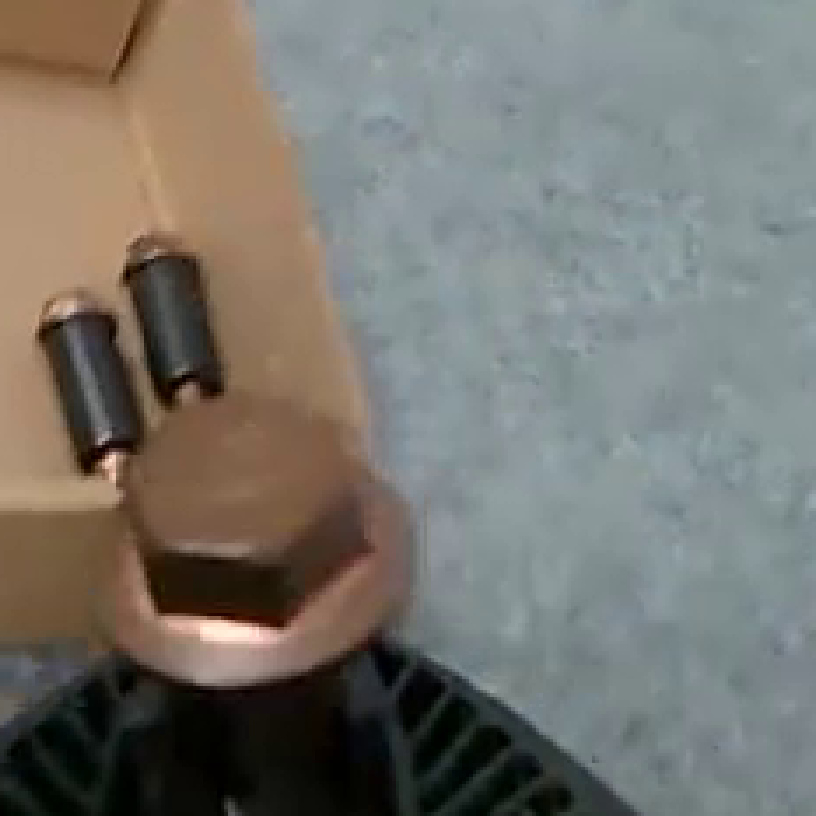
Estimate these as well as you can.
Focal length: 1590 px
in camera coordinates (x right, y down, z forward), what is the position of the bolt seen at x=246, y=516? use cm.

-0.6, 0.8, 11.2

